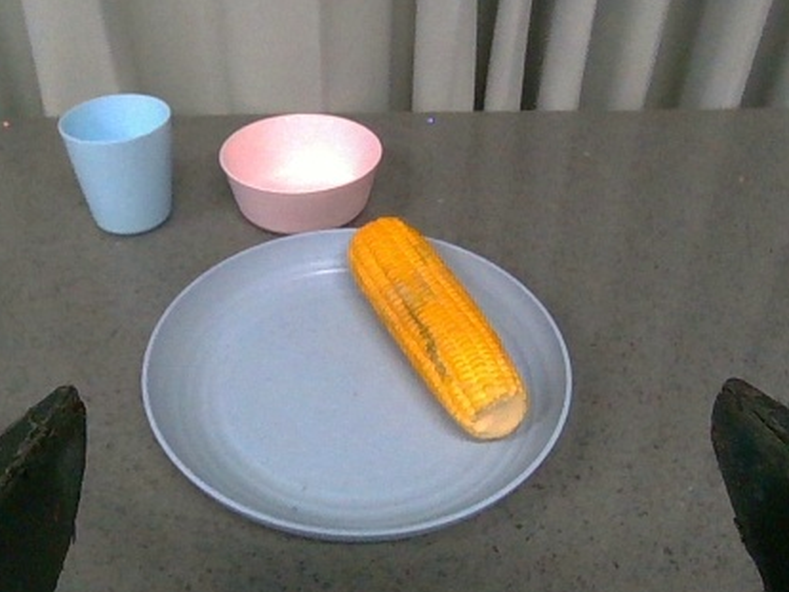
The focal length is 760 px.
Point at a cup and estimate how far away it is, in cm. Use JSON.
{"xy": [107, 168], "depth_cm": 51.2}
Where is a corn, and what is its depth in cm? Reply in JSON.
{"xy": [424, 305], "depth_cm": 40.6}
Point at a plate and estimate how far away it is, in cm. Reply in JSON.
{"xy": [284, 400], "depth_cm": 41.1}
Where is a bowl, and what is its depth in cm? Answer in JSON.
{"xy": [302, 168], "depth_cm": 60.8}
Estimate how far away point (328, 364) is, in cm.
43.2
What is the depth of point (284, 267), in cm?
48.9
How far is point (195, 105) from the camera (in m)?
0.757
